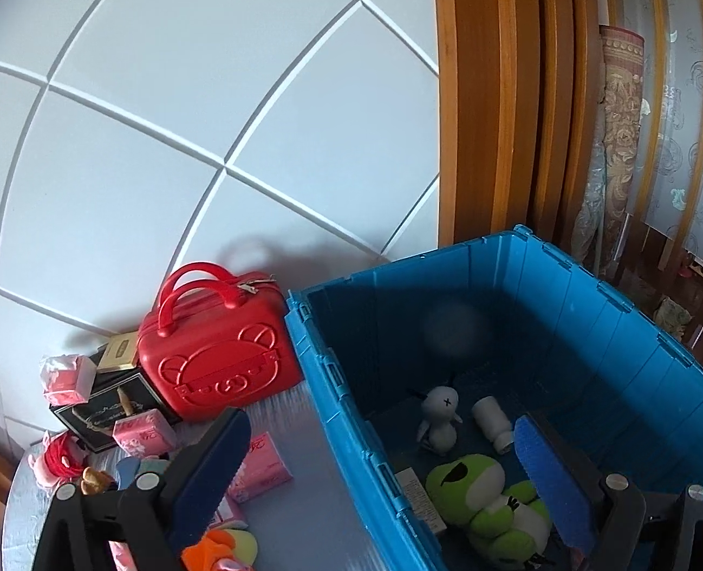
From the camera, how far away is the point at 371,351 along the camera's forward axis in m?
0.53

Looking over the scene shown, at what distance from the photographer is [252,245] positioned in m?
0.67

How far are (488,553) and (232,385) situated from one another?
1.717 ft

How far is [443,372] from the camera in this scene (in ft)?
2.04

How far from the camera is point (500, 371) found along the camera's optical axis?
636 millimetres

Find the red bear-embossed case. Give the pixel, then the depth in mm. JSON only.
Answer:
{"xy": [217, 352], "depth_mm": 545}

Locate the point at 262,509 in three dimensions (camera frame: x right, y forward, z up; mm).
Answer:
(-164, 465, -379)

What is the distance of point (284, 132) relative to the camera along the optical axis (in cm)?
57.8

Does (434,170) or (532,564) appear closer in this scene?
(532,564)

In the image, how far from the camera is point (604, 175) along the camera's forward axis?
31.92 inches

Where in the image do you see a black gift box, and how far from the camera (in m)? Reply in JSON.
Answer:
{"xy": [104, 416], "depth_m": 0.524}

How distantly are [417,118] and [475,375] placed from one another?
57.3 cm

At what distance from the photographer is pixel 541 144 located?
2.197ft

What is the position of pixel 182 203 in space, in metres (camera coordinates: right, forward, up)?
(-0.321, 0.560, 0.160)

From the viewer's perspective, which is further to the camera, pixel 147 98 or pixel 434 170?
pixel 434 170

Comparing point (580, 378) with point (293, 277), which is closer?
point (580, 378)

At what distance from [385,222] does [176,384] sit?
571 millimetres

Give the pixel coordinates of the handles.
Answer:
(202,286)

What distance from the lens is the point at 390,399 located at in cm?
60.4

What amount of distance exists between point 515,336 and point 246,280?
0.52 m
